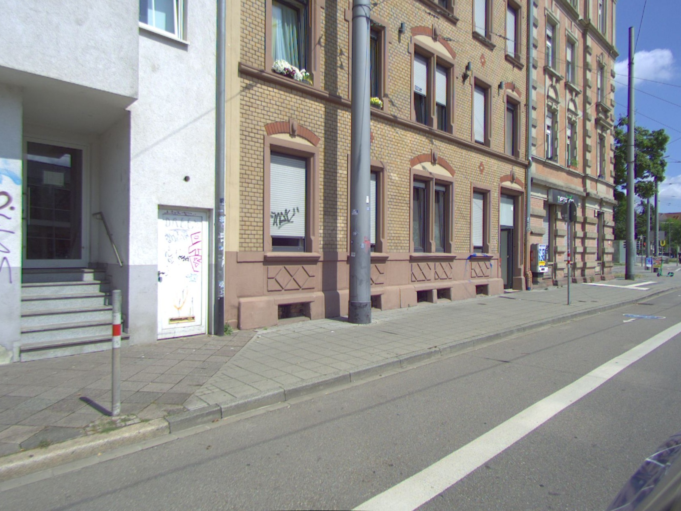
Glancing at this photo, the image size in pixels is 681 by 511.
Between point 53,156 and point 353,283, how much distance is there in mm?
8599

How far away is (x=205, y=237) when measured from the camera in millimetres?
7188

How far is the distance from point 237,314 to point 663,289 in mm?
17831

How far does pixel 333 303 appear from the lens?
29.6 feet

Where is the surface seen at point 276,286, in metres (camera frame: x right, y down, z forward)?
(-1.24, 0.57, 8.05)

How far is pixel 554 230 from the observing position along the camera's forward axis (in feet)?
59.1

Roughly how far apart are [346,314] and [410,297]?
2.34m

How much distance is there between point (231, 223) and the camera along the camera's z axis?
7.39 metres

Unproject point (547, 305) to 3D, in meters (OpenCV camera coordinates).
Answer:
(5.65, 1.30, 11.88)

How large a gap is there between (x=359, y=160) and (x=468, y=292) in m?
6.34

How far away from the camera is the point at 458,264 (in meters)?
12.6

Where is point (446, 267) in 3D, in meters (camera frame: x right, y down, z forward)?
(2.98, 0.32, 12.14)

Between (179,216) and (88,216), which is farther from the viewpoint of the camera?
(88,216)

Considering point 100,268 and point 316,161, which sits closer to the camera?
point 100,268

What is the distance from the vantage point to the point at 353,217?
8.44 metres

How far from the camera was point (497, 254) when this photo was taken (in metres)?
14.2

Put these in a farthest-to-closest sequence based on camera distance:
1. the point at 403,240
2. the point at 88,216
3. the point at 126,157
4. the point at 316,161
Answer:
the point at 403,240 → the point at 316,161 → the point at 88,216 → the point at 126,157

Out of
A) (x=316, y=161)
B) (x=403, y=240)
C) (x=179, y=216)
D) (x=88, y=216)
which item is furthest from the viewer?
(x=403, y=240)

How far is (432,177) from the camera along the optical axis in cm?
1167

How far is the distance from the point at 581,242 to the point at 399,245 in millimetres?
13228

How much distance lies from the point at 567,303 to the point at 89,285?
39.2 ft

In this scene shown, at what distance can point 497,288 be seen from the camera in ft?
46.3

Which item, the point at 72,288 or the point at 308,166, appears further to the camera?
the point at 308,166
